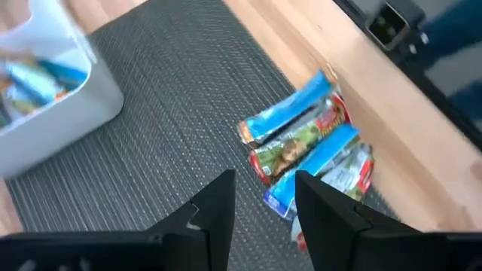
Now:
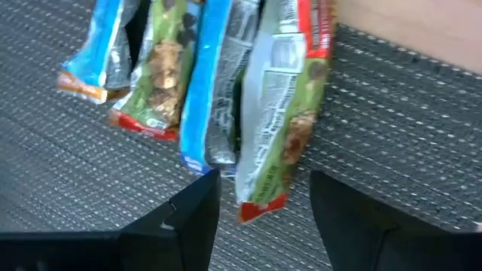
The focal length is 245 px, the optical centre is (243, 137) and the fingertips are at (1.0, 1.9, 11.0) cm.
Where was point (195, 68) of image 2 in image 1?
[306, 158]
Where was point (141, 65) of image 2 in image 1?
[280, 141]
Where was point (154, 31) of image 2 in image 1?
[299, 135]
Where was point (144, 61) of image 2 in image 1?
[283, 141]
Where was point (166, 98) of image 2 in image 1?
[282, 163]
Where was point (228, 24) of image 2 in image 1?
[334, 155]
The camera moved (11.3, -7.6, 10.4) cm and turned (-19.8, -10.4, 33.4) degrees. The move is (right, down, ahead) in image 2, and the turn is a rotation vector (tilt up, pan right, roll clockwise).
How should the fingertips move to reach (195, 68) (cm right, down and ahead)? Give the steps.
Same point in image 1: (306, 158)
Lens distortion: small
With the camera's turn undone = (306, 158) rotated by (19.8, 10.4, -33.4) degrees = (335, 17)
Parallax in x = 335 - 195 = 140 px
Pixels from centre = 335 - 243 = 92 px
Depth = (focal length · move right - pixels from centre · move ahead) / parallax = (245 · 11.3 - 92 · 10.4) / 140 = (2768.5 - 956.8) / 140 = 1811.7 / 140 = 12.9 cm
Right of the camera = (x - centre x) · depth / focal length = (195 - 243) · 12.9 / 245 = -2.5 cm
Down from the camera = (y - centre y) · depth / focal length = (68 - 137) · 12.9 / 245 = -3.6 cm
From the fingertips = (right, down, depth) - fingertips = (-2.5, -3.6, 12.9) - (1.0, 1.9, 11.0) = (-3.5, -5.5, 1.9) cm
Between the fingers? no
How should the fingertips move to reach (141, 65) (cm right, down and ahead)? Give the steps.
Same point in image 1: (280, 141)
Lens distortion: small
With the camera's turn undone = (280, 141) rotated by (19.8, 10.4, -33.4) degrees = (299, 18)
Parallax in x = 299 - 141 = 158 px
Pixels from centre = 299 - 243 = 56 px
Depth = (focal length · move right - pixels from centre · move ahead) / parallax = (245 · 11.3 - 56 · 10.4) / 158 = (2768.5 - 582.4) / 158 = 2186.1 / 158 = 13.8 cm
Right of the camera = (x - centre x) · depth / focal length = (141 - 243) · 13.8 / 245 = -5.7 cm
Down from the camera = (y - centre y) · depth / focal length = (65 - 137) · 13.8 / 245 = -4.1 cm
From the fingertips = (right, down, depth) - fingertips = (-5.7, -4.1, 13.8) - (1.0, 1.9, 11.0) = (-6.7, -6.0, 2.8) cm
Between the fingers? no
